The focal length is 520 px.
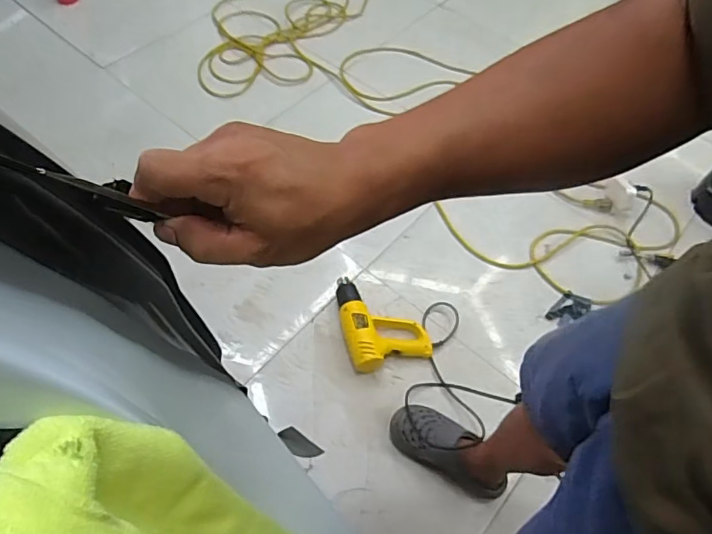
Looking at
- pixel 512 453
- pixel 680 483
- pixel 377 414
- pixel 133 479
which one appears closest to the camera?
pixel 133 479

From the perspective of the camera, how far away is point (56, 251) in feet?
0.729

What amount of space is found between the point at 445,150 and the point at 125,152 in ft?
4.979

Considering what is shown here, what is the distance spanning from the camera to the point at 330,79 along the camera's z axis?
185.7 centimetres

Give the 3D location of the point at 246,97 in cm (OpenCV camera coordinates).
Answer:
(-38.7, -60.4, 183.2)

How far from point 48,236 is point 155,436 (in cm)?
10.8

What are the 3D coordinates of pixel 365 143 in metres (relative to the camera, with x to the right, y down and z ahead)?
(0.005, -0.070, 0.295)

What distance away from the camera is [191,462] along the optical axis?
27.4 cm

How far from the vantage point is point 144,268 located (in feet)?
0.946

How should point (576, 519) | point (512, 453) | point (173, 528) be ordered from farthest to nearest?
point (512, 453)
point (576, 519)
point (173, 528)

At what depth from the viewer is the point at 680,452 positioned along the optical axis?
0.446 m

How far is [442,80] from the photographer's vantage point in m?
1.979

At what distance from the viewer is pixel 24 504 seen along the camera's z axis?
0.171 meters

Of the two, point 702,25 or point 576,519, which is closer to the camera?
point 702,25

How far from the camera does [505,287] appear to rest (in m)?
1.474

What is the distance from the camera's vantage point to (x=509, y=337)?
1.413m

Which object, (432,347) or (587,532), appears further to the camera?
(432,347)

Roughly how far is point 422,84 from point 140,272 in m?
1.817

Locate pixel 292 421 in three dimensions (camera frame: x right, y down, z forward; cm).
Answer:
(-14.9, 36.0, 121.5)

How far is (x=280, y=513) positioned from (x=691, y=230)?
5.392 ft

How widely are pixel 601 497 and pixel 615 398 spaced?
95mm

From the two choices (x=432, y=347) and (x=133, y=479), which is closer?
(x=133, y=479)

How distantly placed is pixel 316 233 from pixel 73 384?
135mm
